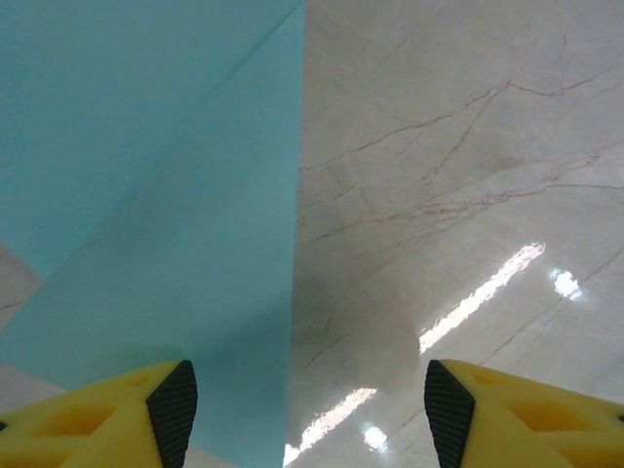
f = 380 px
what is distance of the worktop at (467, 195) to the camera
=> It's 0.128 metres away.
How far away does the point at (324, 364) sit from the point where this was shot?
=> Depth: 0.130 metres.
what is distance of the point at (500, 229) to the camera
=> Close to 0.129 metres.
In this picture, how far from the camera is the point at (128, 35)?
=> It's roughly 0.124 metres from the lens.
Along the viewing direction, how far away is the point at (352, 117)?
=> Maybe 0.127 metres.
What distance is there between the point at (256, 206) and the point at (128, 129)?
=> 0.050 metres or so.
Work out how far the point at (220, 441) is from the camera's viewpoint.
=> About 0.131 metres.
